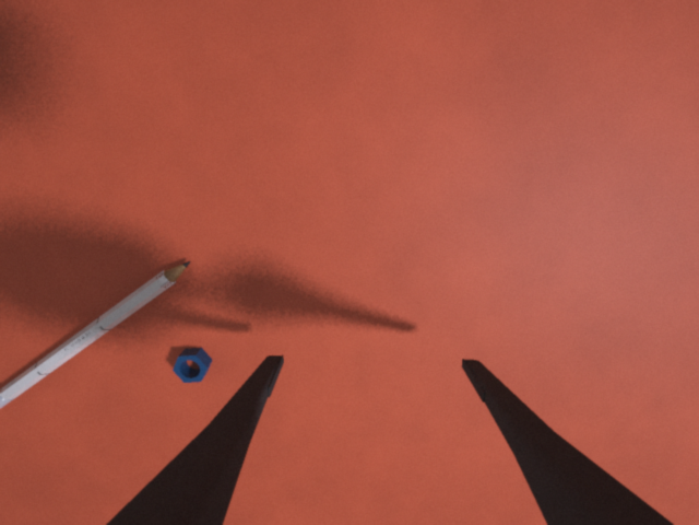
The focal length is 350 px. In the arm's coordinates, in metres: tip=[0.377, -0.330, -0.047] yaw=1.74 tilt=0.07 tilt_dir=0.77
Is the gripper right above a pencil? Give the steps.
Pencil: pixel (91, 333)
Spot straight below the gripper: (368, 334)
Error right in the image ≈ -0.143 m
Error up in the image ≈ 0.005 m
Image right, in the arm's axes = (cos(yaw), sin(yaw)) = (cos(1.74), sin(1.74)) = (-0.168, 0.986)
Image up, in the arm's axes = (-sin(yaw), cos(yaw)) = (-0.986, -0.168)
Move = error right × image right + error up × image up = -0.143 × (-0.168, 0.986) + 0.005 × (-0.986, -0.168) = (0.019, -0.142) m
Target = tip + move = (0.377, -0.330) + (0.019, -0.142) = (0.396, -0.472) m
Distance to move = √(0.019² + (-0.142)²) = 0.143 m
Lined up (within 0.02 m)? 0.143 ≥ 0.02, so no
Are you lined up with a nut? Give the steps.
Nut: pixel (191, 372)
Spot straight below the gripper: (368, 334)
Error right in the image ≈ -0.096 m
Error up in the image ≈ -0.021 m
Image right, in the arm's axes = (cos(yaw), sin(yaw)) = (cos(1.74), sin(1.74)) = (-0.168, 0.986)
Image up, in the arm's axes = (-sin(yaw), cos(yaw)) = (-0.986, -0.168)
Move = error right × image right + error up × image up = -0.096 × (-0.168, 0.986) + (-0.021) × (-0.986, -0.168) = (0.037, -0.091) m
Target = tip + move = (0.377, -0.330) + (0.037, -0.091) = (0.414, -0.421) m
Distance to move = √(0.037² + (-0.091)²) = 0.098 m
Lined up (within 0.02 m)? 0.098 ≥ 0.02, so no
